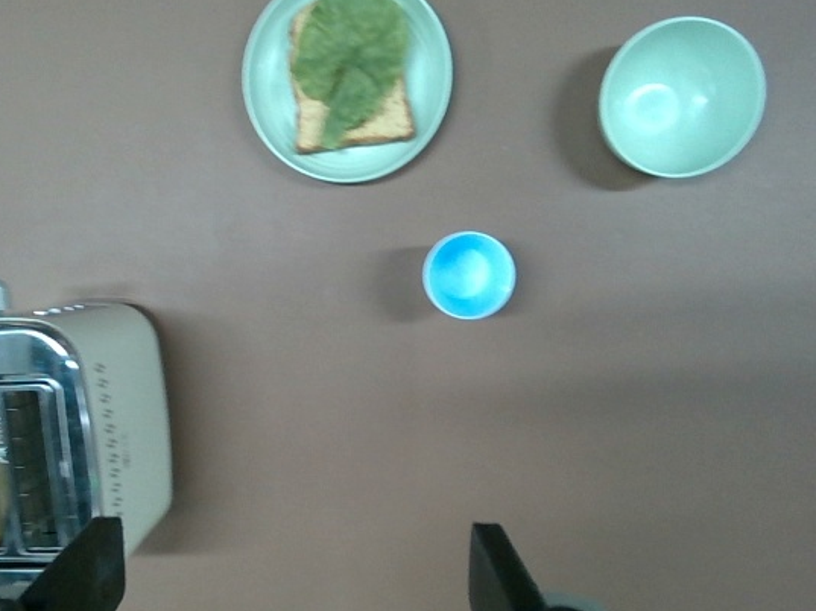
Q1. How far must I translate sideways so my jaws align with the toaster?
[A] right: 21 centimeters
[B] left: 21 centimeters
A1. [B] left: 21 centimeters

Q2. if the hand moves 21 centimeters straight ahead, does it still fall short of the toaster
[A] Yes
[B] No
A2. [A] Yes

